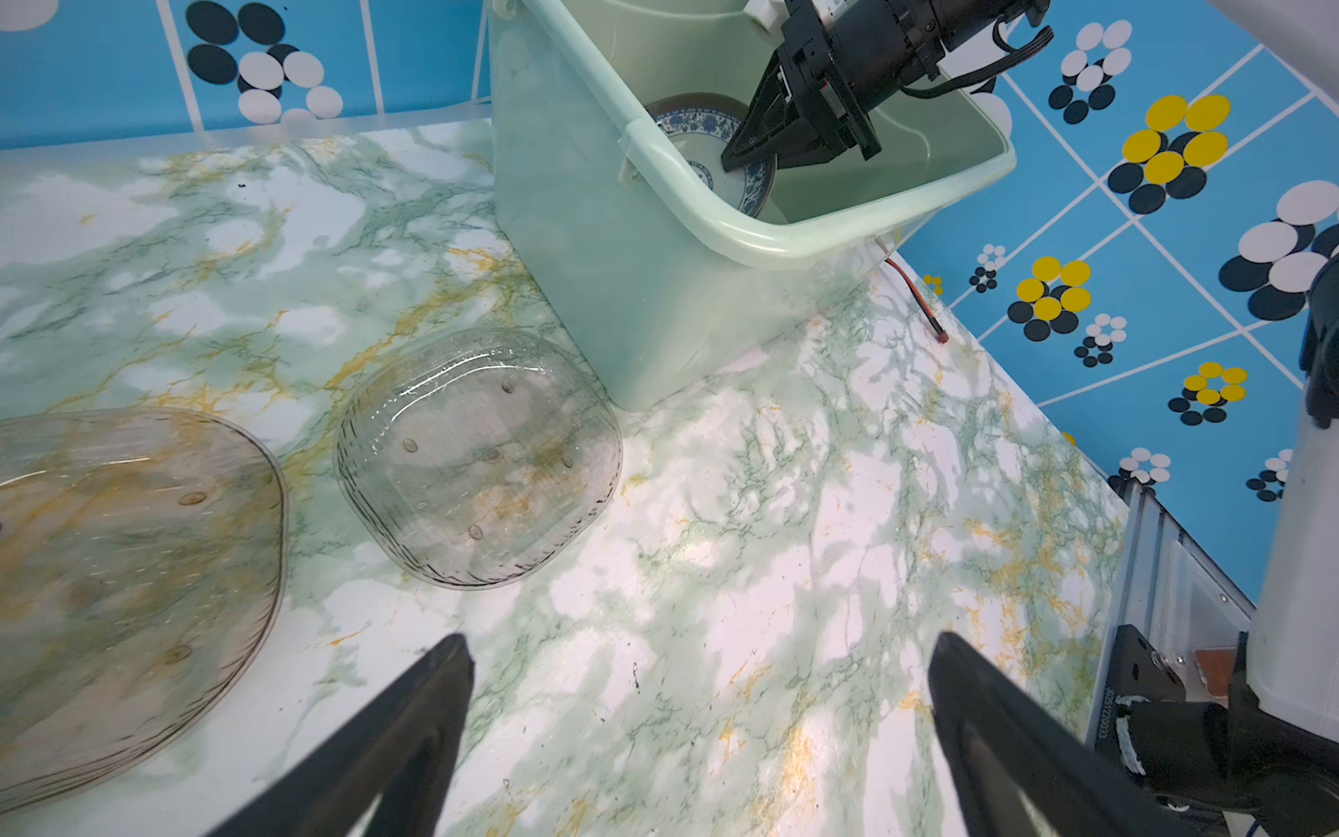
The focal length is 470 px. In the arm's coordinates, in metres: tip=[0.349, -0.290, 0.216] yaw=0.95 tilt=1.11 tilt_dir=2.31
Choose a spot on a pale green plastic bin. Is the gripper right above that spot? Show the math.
Pale green plastic bin: pixel (671, 280)
Where the gripper would land: (543, 707)
Offset right in the picture ≈ 0.011 m
Offset up in the picture ≈ 0.159 m
Picture right, in the arm's axes = (cos(yaw), sin(yaw)) = (cos(0.95), sin(0.95)) = (0.582, 0.813)
Picture up, in the arm's axes = (-sin(yaw), cos(yaw)) = (-0.813, 0.582)
Move = offset right × picture right + offset up × picture up = 0.011 × (0.582, 0.813) + 0.159 × (-0.813, 0.582) = (-0.123, 0.101) m
New position = tip + move = (0.349, -0.290) + (-0.123, 0.101) = (0.226, -0.189) m
Length of the move = √((-0.123)² + 0.101²) = 0.159 m
Lined up (within 0.02 m)? 0.159 ≥ 0.02, so no
